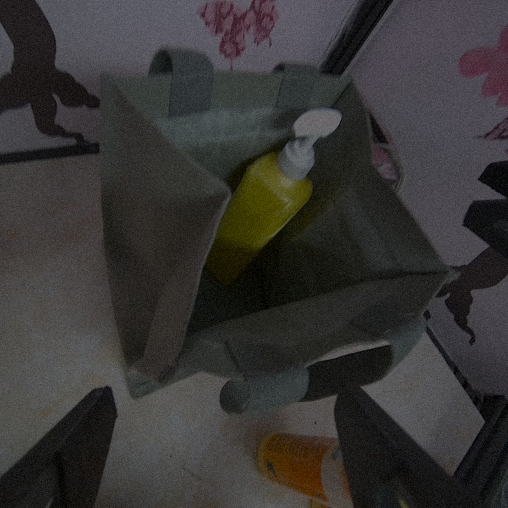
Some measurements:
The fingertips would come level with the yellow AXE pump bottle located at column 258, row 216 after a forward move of 24cm.
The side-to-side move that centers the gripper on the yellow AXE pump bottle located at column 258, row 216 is 4cm right.
